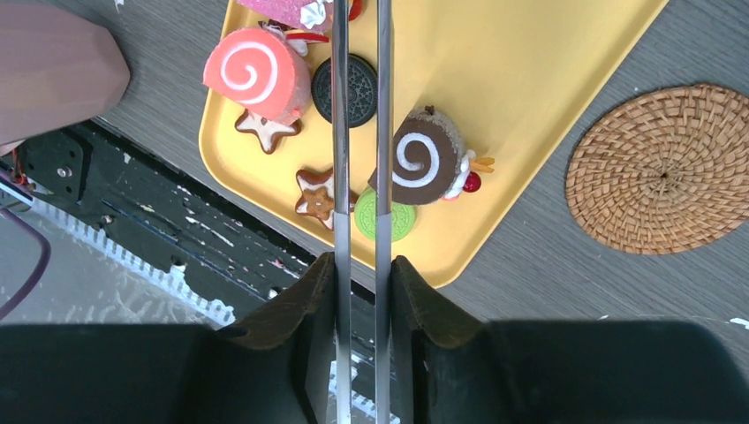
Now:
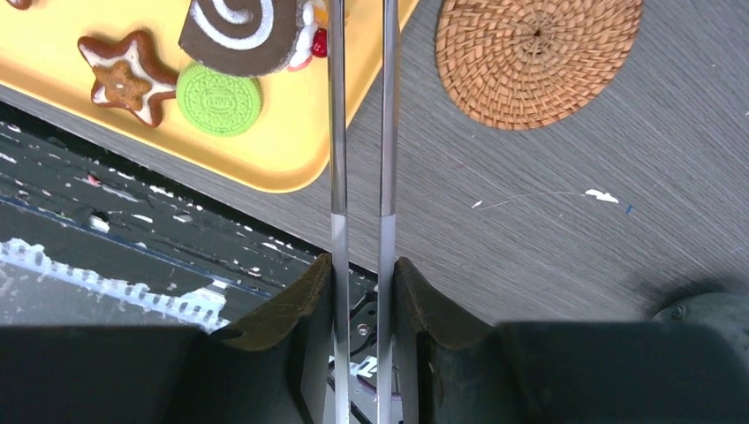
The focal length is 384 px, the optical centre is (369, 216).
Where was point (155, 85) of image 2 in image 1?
[341, 203]
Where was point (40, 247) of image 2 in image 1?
[230, 308]
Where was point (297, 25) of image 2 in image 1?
[455, 172]
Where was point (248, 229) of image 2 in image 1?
hidden
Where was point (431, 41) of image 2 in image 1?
[562, 178]
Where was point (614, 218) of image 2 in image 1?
out of view
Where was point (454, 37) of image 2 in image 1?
[583, 177]
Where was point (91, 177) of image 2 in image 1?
[277, 261]
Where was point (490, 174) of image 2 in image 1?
[617, 291]
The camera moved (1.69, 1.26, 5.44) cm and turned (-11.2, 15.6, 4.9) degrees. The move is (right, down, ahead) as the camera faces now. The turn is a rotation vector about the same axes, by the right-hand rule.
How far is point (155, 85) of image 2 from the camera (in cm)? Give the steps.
Match in image 1: (341, 203)
Lens distortion: small
Corrected for the turn = (341, 203) rotated by (11.2, -15.6, -4.9) degrees = (224, 130)
Shift in x = 224 - 155 = 69 px
Pixels from centre = 224 - 369 = -145 px
Depth = (focal length * move right - pixels from centre * move ahead) / shift = (384 * 1.69 - (-145) * 5.44) / 69 = (648.96 - (-788.8)) / 69 = 1437.76 / 69 = 20.8 cm
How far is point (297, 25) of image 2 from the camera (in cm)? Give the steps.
Match in image 1: (455, 172)
Lens distortion: small
Corrected for the turn = (455, 172) rotated by (11.2, -15.6, -4.9) degrees = (343, 92)
Shift in y = 92 - 25 = 67 px
Pixels from centre = 92 - 216 = -124 px
Depth = (focal length * move down - pixels from centre * move ahead) / shift = (384 * 1.26 - (-124) * 5.44) / 67 = (483.84 - (-674.56)) / 67 = 1158.4 / 67 = 17.3 cm
